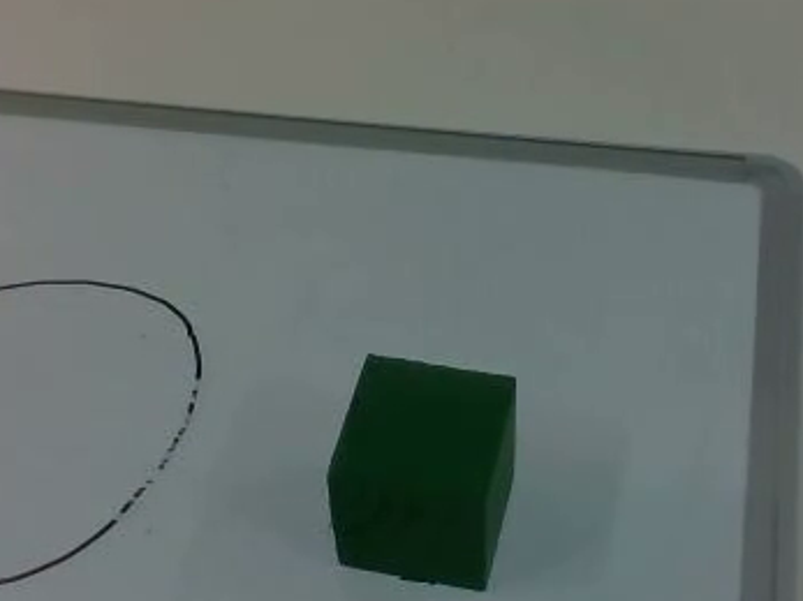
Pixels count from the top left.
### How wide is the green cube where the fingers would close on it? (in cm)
Around 5.6 centimetres across.

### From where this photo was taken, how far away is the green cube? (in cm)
Around 40.7 centimetres.

